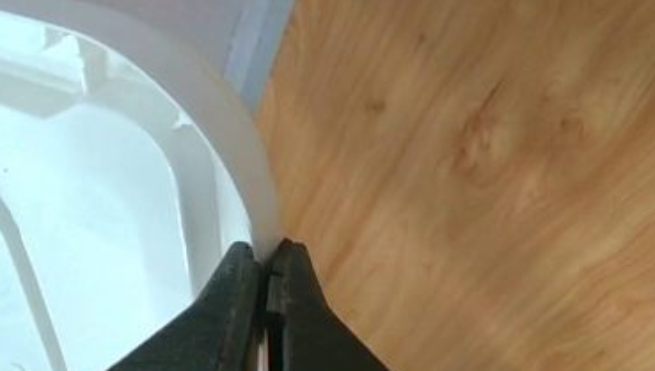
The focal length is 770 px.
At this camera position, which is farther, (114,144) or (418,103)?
(418,103)

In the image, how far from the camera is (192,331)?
0.318 feet

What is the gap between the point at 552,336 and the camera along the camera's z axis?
0.368 metres

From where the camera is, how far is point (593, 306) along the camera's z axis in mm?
343

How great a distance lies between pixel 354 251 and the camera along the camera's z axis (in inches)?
18.99

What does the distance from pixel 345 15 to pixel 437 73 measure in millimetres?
75

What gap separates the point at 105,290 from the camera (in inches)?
7.38

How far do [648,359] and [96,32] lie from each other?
0.915 feet

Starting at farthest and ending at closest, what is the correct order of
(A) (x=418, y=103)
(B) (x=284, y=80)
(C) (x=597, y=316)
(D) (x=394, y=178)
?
(B) (x=284, y=80) → (D) (x=394, y=178) → (A) (x=418, y=103) → (C) (x=597, y=316)

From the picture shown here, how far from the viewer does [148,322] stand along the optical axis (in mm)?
184

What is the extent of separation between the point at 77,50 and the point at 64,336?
3.98 inches

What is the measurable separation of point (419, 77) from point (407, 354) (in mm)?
176

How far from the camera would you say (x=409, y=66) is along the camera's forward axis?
0.394 m

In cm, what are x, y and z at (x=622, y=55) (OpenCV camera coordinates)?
(11.4, -5.0, 29.7)

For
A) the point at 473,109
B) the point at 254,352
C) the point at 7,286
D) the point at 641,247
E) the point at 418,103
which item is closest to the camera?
the point at 254,352

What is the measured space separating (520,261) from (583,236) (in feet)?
0.135

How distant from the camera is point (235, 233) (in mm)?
146

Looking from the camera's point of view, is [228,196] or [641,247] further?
[641,247]

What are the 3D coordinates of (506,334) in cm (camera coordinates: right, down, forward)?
(9.1, 7.6, 39.4)

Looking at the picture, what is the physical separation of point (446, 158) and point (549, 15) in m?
0.099

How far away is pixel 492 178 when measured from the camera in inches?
14.60

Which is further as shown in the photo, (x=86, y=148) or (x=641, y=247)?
(x=641, y=247)

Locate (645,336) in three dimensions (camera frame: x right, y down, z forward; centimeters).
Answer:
(13.3, 6.3, 32.6)
